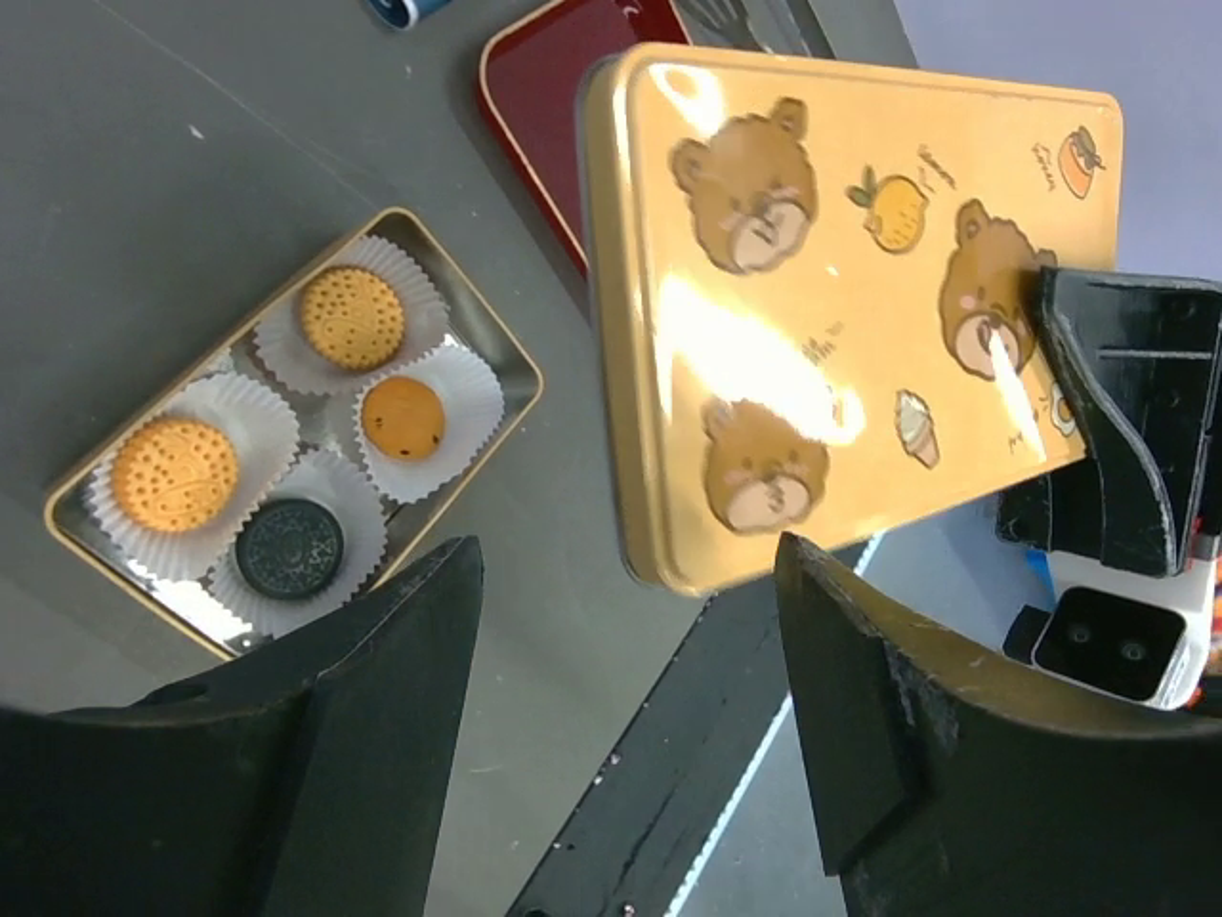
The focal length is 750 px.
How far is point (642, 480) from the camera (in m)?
0.152
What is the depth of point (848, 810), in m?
0.101
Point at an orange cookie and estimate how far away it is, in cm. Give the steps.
Pixel: (176, 469)
Opposite edges: (149, 526), (201, 422)
Span in pixels = √((201 − 149)² + (526 − 422)²) = 116 px
True span ≈ 4.6 cm
Depth = focal length × true span / span in pixels = 750 × 4.6 / 116 = 29.7 cm
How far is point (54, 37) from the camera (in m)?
0.292
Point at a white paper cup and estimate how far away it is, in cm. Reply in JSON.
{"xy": [243, 409], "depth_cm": 32.1}
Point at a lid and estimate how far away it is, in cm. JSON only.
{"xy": [821, 239], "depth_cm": 16.8}
